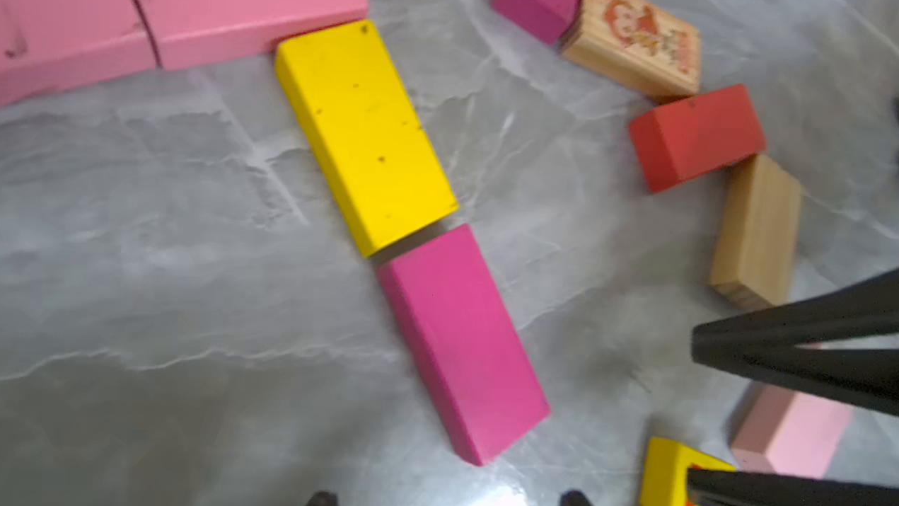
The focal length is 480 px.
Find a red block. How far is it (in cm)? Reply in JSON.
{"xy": [701, 132], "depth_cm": 19.4}
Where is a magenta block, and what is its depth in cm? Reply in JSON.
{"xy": [442, 291], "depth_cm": 13.8}
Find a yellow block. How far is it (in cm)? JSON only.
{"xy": [338, 73], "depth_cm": 13.6}
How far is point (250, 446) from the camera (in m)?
0.125
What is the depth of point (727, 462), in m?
0.188
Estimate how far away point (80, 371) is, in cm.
11.3
